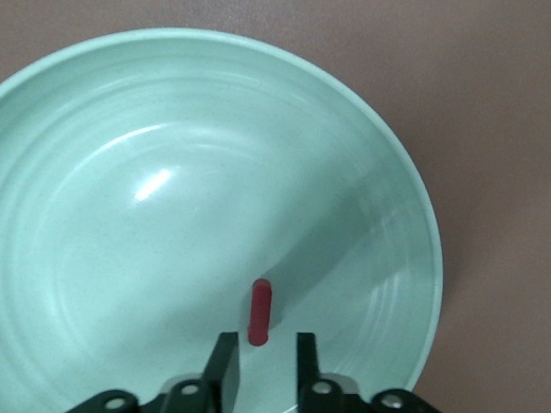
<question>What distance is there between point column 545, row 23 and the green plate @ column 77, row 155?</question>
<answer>205 mm.</answer>
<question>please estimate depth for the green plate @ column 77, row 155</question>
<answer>164 mm.</answer>
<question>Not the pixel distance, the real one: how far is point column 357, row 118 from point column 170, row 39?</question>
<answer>73 mm.</answer>
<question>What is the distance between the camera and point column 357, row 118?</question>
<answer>155 mm.</answer>
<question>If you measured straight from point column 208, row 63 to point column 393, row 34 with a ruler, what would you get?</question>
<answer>79 mm.</answer>
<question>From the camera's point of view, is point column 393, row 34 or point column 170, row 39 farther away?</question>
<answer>Point column 393, row 34.</answer>
